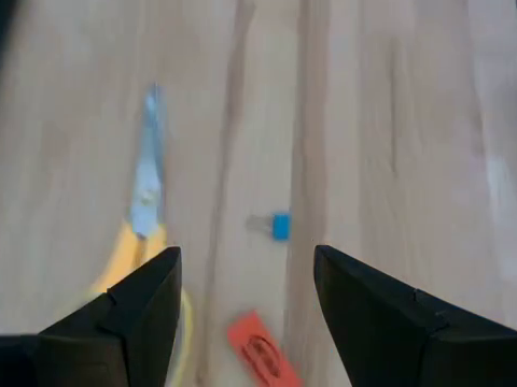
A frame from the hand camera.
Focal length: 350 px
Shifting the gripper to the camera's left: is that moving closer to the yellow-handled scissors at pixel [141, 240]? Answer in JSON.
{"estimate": "yes"}
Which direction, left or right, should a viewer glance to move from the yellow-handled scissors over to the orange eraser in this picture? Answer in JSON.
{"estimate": "right"}
